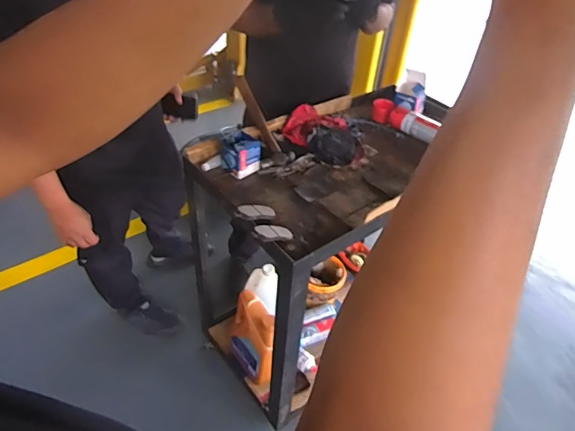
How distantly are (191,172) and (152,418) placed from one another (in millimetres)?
852

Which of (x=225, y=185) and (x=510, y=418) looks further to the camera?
(x=510, y=418)

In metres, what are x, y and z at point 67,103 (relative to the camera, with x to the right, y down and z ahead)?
(-0.153, -0.078, 0.306)

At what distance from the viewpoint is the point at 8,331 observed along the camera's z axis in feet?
5.330

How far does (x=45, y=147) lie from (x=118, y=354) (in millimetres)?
1461

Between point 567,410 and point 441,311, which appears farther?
point 567,410

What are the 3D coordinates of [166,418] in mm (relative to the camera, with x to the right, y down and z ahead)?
(-389, 654, 1412)

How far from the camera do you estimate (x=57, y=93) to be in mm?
300

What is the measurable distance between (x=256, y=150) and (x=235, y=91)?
1.829 metres

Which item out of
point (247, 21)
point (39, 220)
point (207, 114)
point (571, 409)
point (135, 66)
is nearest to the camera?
point (135, 66)

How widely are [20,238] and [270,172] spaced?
129.2 cm

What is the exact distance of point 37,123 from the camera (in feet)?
0.998

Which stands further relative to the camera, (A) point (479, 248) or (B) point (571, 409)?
(B) point (571, 409)

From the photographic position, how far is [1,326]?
64.13 inches

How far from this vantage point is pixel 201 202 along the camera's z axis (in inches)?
45.83

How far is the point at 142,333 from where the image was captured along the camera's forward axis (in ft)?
5.284

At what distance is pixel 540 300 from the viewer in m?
1.787

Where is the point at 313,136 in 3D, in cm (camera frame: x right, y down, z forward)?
(7.0, -21.2, 118.3)

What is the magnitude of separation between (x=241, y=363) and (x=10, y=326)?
0.916 metres

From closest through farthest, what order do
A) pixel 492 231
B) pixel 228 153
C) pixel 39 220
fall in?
1. pixel 492 231
2. pixel 228 153
3. pixel 39 220

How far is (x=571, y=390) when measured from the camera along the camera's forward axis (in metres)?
1.566

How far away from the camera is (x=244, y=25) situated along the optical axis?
47.32 inches

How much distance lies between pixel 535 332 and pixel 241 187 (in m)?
1.332
